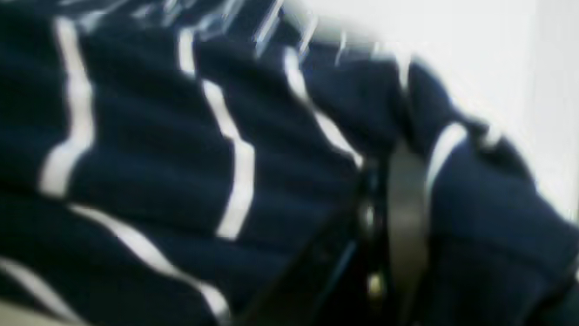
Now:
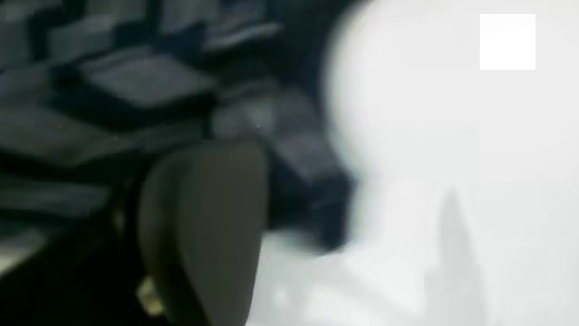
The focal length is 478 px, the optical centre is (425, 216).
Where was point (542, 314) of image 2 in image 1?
out of view
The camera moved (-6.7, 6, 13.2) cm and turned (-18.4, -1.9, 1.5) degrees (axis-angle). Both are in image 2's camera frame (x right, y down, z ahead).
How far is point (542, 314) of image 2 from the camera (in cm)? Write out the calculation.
Match in image 1: out of view, so can't triangulate
Estimated depth ≈ 28.4 cm
